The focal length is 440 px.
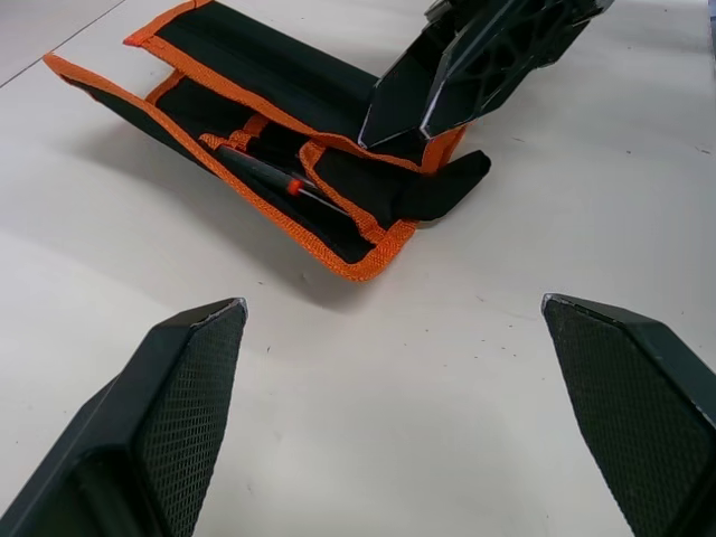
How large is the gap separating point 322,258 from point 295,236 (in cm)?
1.4

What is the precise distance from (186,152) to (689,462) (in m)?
0.20

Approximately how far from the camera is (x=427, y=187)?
20.1 centimetres

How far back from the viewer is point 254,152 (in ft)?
0.69

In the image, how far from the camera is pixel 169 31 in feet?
0.73

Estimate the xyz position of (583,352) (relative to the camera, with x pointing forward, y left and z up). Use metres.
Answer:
(0.086, -0.044, -0.017)

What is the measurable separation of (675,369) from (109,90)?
0.21m

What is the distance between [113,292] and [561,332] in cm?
16.8

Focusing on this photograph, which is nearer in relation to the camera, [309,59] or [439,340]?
[439,340]

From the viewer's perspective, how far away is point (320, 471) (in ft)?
0.45

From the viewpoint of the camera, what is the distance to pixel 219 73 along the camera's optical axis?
219 mm

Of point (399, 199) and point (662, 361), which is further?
point (399, 199)

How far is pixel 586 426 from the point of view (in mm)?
85

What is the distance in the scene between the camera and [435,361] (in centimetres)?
16.1

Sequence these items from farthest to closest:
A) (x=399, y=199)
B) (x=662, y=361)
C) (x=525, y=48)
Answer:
(x=399, y=199) → (x=525, y=48) → (x=662, y=361)

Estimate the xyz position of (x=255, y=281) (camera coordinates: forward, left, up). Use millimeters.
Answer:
(182, 42, -7)

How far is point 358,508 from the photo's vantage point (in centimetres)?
12.9

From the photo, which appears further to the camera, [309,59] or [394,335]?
[309,59]

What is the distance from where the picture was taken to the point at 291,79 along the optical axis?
0.22 meters

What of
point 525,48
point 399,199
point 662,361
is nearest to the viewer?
point 662,361

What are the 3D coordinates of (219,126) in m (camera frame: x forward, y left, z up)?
(0.219, 0.069, 0.068)

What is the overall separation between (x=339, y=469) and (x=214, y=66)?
0.19 metres

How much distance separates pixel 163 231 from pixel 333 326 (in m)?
0.09
